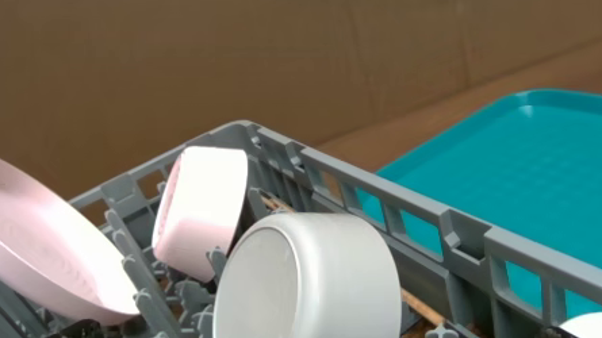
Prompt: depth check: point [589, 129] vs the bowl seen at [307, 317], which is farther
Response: The farther one is point [589, 129].

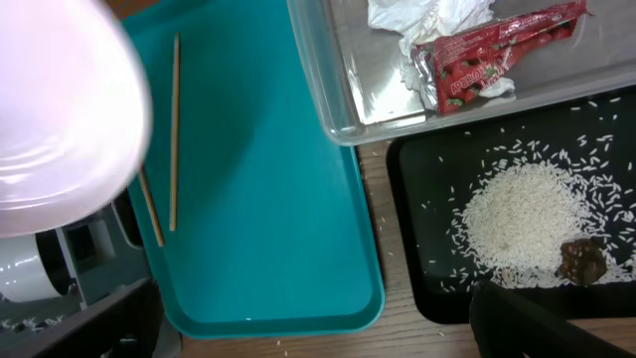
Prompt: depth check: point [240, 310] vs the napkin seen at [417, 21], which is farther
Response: The farther one is point [240, 310].

